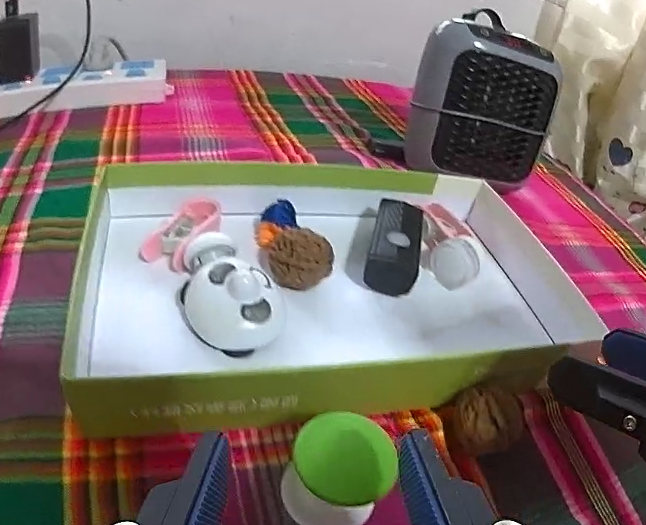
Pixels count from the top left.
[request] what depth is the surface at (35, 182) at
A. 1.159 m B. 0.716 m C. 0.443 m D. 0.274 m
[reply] D
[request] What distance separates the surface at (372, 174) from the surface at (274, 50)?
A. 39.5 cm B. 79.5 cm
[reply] A
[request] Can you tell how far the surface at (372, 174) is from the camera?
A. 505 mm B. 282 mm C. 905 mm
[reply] B
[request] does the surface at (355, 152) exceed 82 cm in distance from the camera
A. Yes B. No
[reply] B
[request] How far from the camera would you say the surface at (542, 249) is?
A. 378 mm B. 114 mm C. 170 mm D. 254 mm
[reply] D
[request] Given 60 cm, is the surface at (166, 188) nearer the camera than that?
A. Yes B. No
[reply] A
